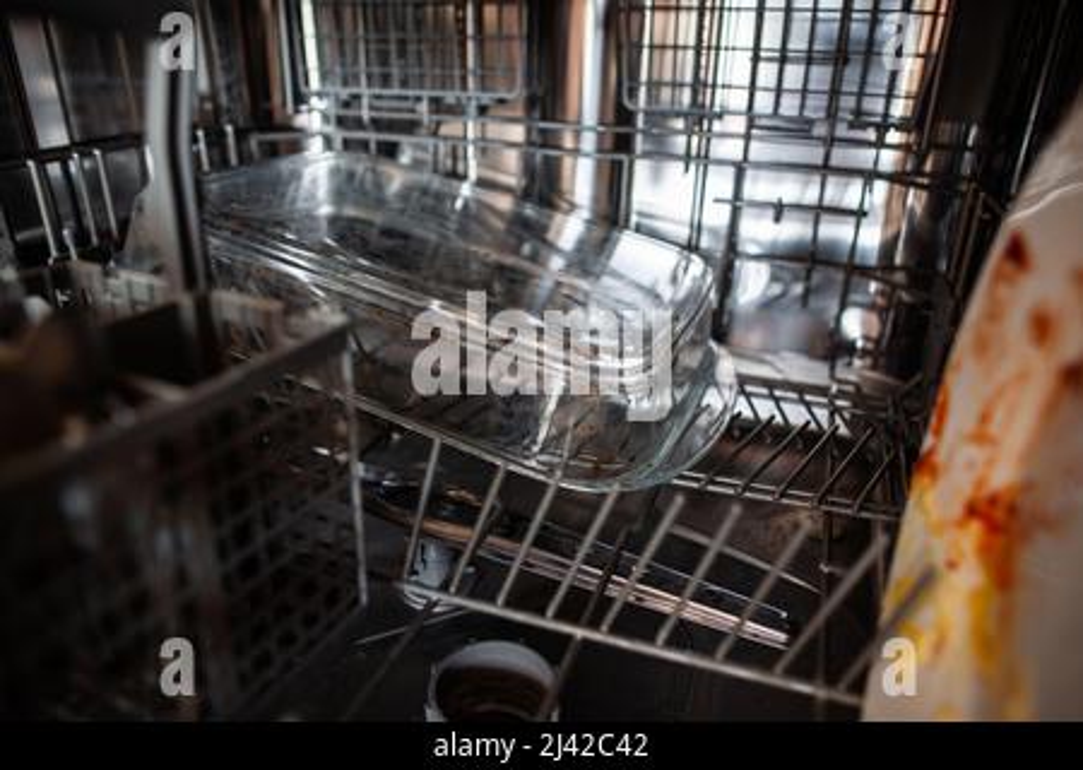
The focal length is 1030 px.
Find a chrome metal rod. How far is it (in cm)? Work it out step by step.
Position in the image: (422, 506)
Edges: (405, 578), (439, 439)
Apparent span = √((439 − 405)² + (578 − 439)²) = 143 px
Actual span ≈ 6.7 cm
Depth = focal length × actual span / apparent span = 1030 × 6.7 / 143 = 48.3 cm
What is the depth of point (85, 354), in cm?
30.8
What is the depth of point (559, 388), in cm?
55.4
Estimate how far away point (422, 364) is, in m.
0.60
